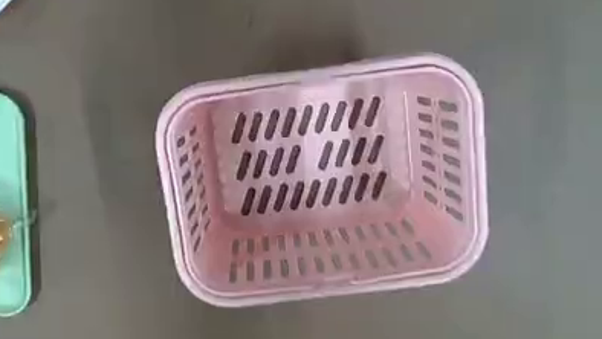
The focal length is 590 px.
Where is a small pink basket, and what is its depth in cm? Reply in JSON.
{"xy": [324, 182], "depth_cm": 66.2}
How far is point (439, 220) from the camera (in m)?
0.58
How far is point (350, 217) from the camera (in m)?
0.66
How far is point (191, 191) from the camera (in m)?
0.57
